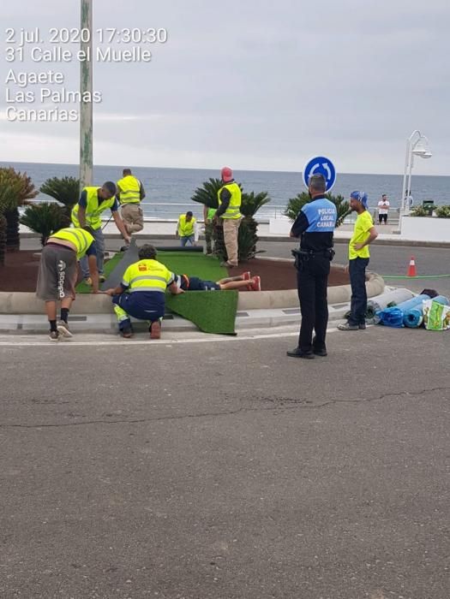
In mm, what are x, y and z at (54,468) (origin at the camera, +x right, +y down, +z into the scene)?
(-1062, 1054, 4859)

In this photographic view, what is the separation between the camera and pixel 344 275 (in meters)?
13.7

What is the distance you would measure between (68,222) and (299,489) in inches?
426

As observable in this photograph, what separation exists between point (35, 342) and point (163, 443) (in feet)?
11.4

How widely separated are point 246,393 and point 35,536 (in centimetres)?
300

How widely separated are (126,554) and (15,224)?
40.6 feet

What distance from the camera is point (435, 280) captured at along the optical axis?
52.5ft

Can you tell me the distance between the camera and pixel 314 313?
8188 mm

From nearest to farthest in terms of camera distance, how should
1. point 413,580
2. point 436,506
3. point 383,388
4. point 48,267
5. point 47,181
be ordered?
point 413,580 < point 436,506 < point 383,388 < point 48,267 < point 47,181

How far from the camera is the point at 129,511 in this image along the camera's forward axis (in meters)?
4.27

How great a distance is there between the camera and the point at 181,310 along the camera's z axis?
950 centimetres

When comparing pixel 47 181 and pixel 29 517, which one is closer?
pixel 29 517

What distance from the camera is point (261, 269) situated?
1345 centimetres

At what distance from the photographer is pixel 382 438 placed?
5602 mm

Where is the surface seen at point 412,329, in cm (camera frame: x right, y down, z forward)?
(242, 38, 1005)

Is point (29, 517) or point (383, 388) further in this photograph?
point (383, 388)

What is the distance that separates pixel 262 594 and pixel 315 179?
222 inches

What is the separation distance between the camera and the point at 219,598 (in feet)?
11.2

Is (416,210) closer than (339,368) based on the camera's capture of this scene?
No

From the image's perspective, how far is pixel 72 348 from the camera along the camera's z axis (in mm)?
8148

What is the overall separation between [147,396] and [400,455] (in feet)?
7.23

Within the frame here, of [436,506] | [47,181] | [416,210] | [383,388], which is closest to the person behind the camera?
[436,506]

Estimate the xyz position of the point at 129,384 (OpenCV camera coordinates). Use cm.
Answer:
(-84, 74, 682)
